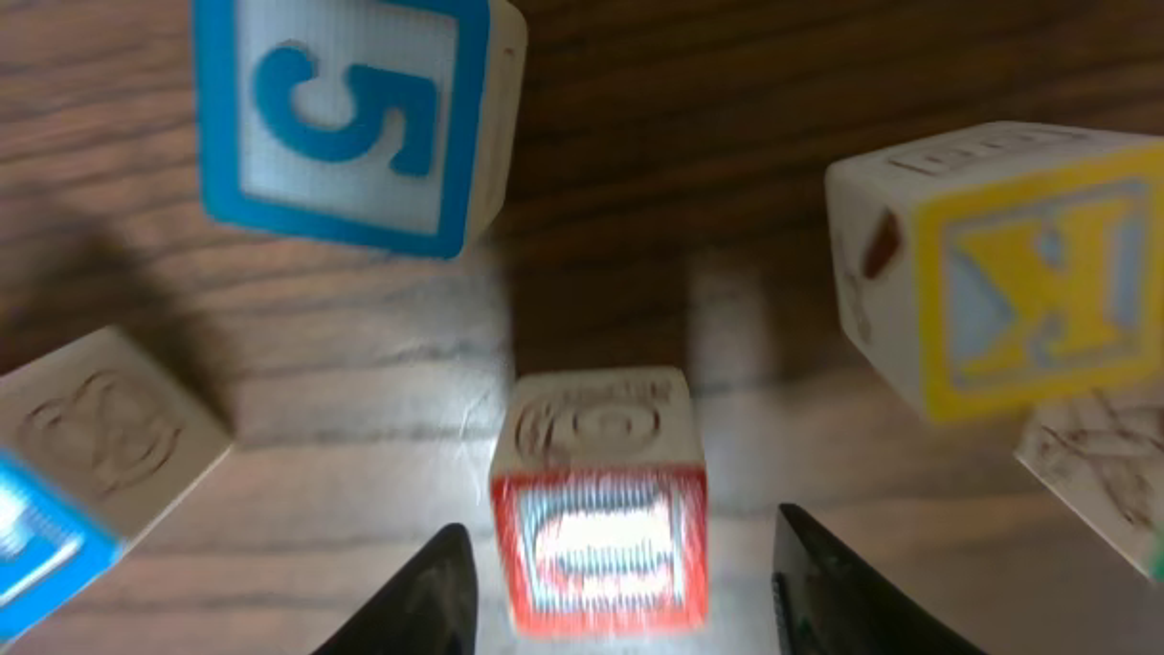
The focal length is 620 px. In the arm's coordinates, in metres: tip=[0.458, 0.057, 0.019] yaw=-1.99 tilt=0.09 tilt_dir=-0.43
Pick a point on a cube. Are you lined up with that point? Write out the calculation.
Cube: at (1009, 221)
Where the gripper would land: (605, 570)
Error right in the picture ≈ 0.046 m
Error up in the picture ≈ 0.054 m
Picture right, in the arm's axes = (cos(yaw), sin(yaw)) = (cos(-1.99), sin(-1.99)) = (-0.407, -0.913)
Picture up, in the arm's axes = (-sin(yaw), cos(yaw)) = (0.913, -0.407)
Move = error right * picture right + error up * picture up = 0.046 * (-0.407, -0.913) + 0.054 * (0.913, -0.407) = (0.031, -0.064) m
Goal = tip + move = (0.458, 0.057) + (0.031, -0.064) = (0.489, -0.007) m
Distance to move = sqrt(0.031^2 + (-0.064)^2) = 0.071 m
Lined up (within 0.02 m)? 0.071 >= 0.02, so no
